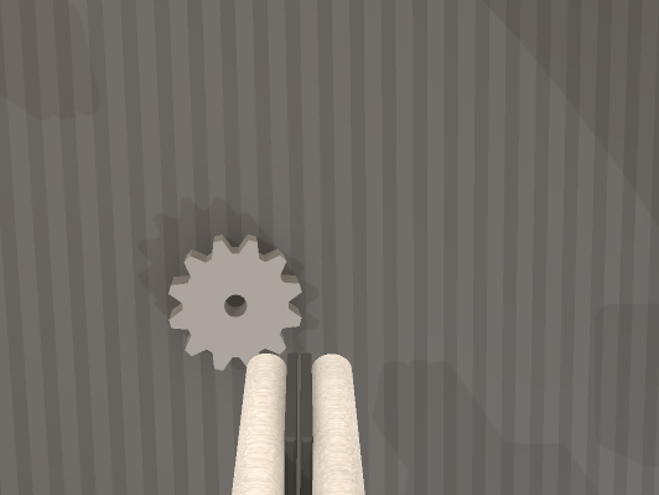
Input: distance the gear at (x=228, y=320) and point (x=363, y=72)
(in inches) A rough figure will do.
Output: 3 in
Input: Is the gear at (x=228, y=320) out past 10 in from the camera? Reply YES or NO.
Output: NO
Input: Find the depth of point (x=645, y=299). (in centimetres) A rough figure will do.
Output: 24 cm
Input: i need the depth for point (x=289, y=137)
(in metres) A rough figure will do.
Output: 0.22 m
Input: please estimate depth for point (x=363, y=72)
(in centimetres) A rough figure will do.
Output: 22 cm
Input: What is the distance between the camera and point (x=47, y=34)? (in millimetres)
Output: 207 mm
